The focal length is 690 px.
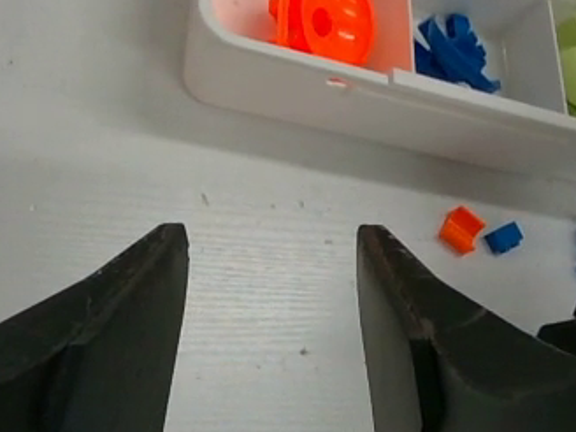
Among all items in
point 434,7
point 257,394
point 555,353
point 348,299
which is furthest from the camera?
point 434,7

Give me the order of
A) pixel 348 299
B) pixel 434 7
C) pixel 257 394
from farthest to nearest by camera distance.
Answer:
pixel 434 7, pixel 348 299, pixel 257 394

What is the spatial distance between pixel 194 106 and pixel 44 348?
0.220 meters

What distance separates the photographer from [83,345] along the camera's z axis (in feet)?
0.276

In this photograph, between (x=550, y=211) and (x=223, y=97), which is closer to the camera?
(x=223, y=97)

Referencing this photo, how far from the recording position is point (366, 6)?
12.27 inches

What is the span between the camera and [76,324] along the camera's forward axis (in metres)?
0.091

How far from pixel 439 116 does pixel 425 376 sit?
222 mm

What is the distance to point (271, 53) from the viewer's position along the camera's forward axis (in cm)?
24.4

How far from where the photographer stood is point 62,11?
0.929ft

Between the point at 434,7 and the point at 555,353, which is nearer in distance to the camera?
the point at 555,353

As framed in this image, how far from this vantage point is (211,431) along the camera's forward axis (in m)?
0.256

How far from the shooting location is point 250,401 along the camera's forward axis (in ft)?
0.867

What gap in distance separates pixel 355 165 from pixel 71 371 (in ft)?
0.817

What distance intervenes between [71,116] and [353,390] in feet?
0.515

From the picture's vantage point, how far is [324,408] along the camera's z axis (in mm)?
275

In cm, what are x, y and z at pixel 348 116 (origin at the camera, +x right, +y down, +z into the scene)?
(2.6, -4.3, 29.2)

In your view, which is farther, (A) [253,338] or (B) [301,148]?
(B) [301,148]

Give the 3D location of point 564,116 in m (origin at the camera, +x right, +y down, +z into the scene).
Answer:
(0.119, -0.043, 0.289)

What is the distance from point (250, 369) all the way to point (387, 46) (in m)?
0.155

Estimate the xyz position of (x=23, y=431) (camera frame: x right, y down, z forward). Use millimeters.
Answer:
(-24, 19, 65)

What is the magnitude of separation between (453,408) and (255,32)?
0.273m

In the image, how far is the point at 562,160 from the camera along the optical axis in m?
0.329
